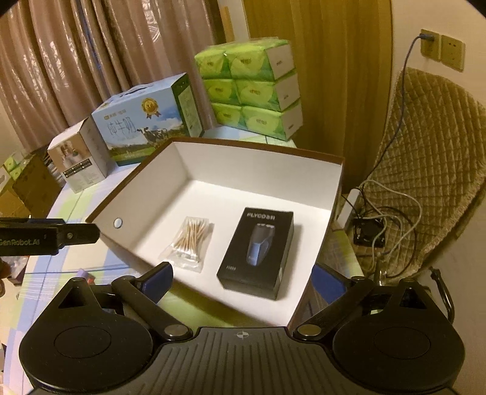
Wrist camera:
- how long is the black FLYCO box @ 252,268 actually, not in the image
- 5.0 in end to end.
